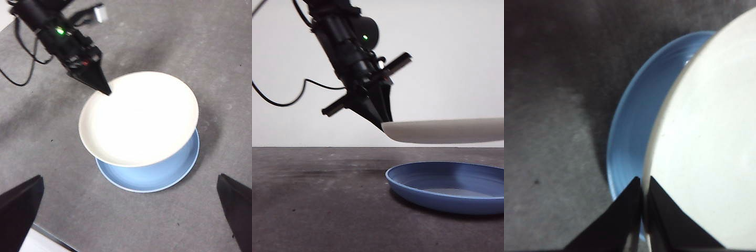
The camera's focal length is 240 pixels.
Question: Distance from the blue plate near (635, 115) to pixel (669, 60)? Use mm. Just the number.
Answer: 54

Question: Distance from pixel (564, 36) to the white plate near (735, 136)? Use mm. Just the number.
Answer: 140

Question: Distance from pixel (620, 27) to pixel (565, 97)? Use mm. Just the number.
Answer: 72

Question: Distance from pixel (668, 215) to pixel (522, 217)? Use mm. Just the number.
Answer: 143

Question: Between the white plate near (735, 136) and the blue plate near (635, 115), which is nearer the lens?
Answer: white plate

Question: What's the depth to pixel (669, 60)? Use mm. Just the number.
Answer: 197

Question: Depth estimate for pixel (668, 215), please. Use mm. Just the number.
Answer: 84

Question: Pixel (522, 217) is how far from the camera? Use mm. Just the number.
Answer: 185

